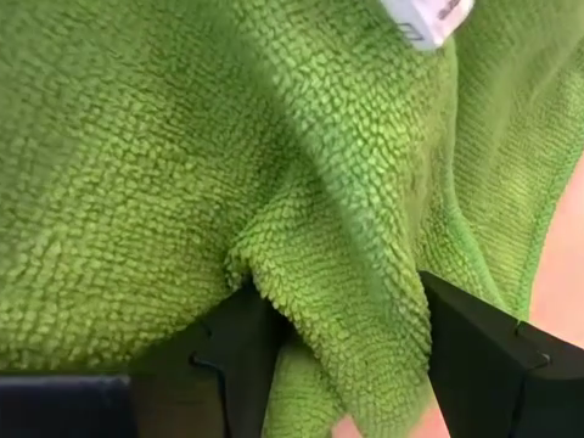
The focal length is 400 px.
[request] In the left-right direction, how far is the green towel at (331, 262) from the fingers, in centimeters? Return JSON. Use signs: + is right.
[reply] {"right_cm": -0.6}
